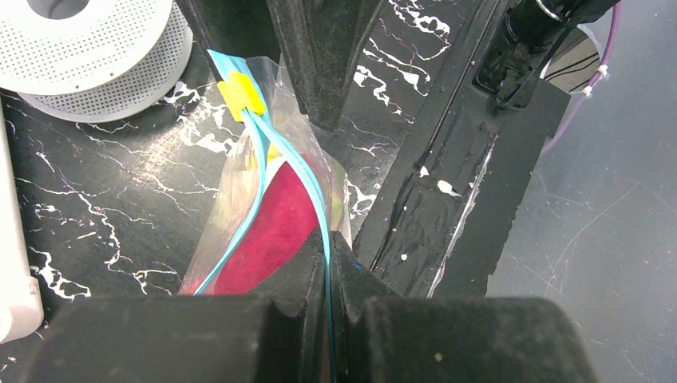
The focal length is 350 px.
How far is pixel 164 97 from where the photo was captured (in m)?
0.37

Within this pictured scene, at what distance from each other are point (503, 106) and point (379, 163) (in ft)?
0.52

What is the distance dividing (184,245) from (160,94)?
0.16 meters

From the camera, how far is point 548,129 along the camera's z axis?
40.5cm

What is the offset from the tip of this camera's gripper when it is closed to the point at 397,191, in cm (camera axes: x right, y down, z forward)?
(7.4, -2.2, 22.8)

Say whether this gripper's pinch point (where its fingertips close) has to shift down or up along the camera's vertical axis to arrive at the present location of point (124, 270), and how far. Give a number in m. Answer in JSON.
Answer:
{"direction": "down", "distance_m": 0.057}

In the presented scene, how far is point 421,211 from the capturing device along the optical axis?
376mm

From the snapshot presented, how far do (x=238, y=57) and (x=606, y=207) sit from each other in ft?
1.48

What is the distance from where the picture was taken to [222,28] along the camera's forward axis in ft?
0.38

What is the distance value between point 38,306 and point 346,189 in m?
0.31

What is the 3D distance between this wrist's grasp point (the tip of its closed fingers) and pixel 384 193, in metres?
0.23

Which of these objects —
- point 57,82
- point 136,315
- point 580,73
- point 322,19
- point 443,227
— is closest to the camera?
point 136,315

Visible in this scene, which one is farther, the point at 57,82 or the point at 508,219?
the point at 508,219

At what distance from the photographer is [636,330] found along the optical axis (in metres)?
0.37

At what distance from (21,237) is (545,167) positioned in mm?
547

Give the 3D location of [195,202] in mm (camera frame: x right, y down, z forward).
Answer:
(-140, 8, 353)

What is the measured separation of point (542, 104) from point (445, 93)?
120 mm

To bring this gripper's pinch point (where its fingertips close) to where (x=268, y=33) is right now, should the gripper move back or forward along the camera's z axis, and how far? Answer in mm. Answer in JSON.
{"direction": "back", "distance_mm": 18}

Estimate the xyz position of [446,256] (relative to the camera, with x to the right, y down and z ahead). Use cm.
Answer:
(12.2, 6.6, 36.8)

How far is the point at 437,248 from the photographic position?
0.37 metres

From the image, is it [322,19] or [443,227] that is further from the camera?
[443,227]

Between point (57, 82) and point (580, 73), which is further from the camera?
point (580, 73)

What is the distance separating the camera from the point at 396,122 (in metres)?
0.39

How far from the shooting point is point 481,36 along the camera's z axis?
41.9cm

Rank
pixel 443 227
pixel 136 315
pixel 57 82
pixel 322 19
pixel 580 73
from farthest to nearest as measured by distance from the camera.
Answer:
pixel 580 73, pixel 443 227, pixel 57 82, pixel 322 19, pixel 136 315

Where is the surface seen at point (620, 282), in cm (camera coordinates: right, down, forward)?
(32.3, 9.8, 38.2)

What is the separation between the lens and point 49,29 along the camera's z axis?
0.986ft
